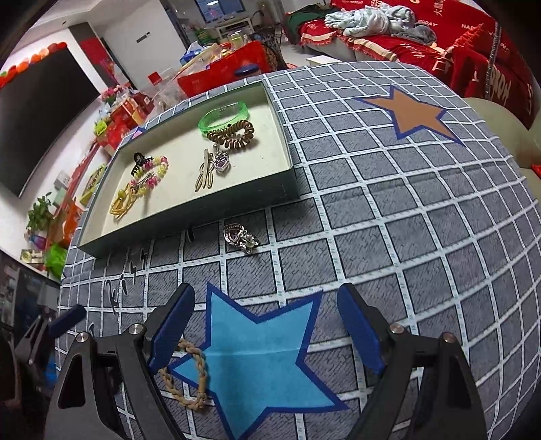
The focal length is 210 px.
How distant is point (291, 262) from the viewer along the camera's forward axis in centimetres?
14.9

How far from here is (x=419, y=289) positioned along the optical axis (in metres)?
0.11

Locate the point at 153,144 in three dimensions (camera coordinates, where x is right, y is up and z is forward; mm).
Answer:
(-194, 152, 301)

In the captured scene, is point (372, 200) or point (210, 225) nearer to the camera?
point (372, 200)

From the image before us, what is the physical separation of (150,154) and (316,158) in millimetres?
270

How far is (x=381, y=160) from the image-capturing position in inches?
6.64

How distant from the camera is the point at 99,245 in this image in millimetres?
196

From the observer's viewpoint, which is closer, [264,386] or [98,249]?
[264,386]

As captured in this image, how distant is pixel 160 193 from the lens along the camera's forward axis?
0.755 ft

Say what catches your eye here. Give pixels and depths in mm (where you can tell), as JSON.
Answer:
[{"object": "grey checked cloth", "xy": [406, 210], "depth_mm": 140}, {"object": "brown coil tie", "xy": [233, 134]}, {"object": "shallow grey tray", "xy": [189, 217], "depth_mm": 176}, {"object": "orange star", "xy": [413, 113], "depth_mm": 190}, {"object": "blue star", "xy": [256, 359], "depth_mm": 122}, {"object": "braided rope bracelet", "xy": [189, 376]}]

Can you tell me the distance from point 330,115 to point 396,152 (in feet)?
0.32

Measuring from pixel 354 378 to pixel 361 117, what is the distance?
26.3cm

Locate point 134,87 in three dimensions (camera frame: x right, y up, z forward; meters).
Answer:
(-2.766, 3.058, 2.955)

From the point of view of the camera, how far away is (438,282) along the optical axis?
108 millimetres

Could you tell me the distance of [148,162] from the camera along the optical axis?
26.5 centimetres

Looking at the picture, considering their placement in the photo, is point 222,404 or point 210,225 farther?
point 210,225

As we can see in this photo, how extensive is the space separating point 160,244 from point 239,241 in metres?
0.09

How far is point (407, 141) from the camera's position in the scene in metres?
0.17
